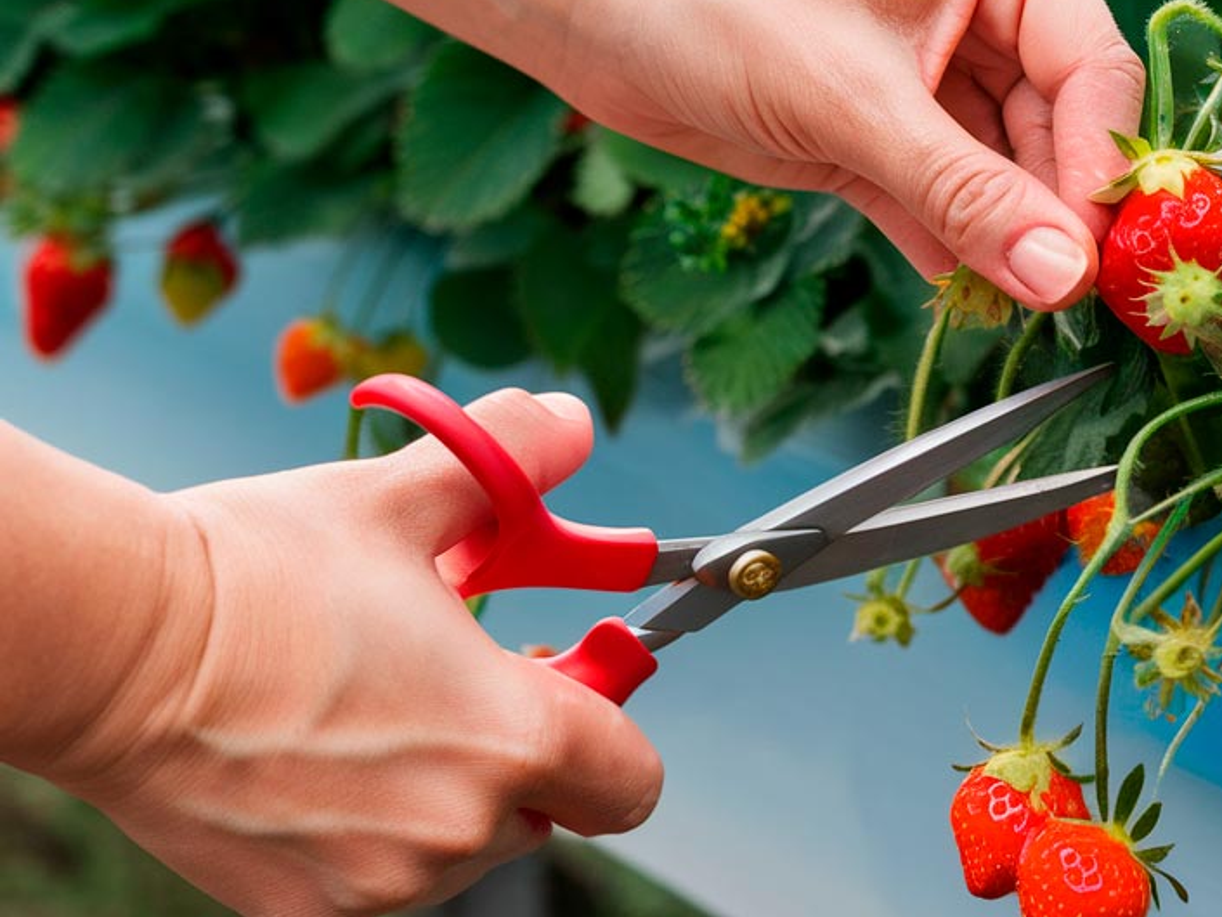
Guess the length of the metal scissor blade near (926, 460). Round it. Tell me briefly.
My estimate is 9 centimeters.

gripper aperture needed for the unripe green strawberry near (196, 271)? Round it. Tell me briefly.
roughly 3 centimeters

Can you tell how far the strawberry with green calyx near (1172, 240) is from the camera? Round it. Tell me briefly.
It's about 59 centimeters away.

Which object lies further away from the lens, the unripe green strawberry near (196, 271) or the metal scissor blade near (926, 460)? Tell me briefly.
The farther one is the unripe green strawberry.

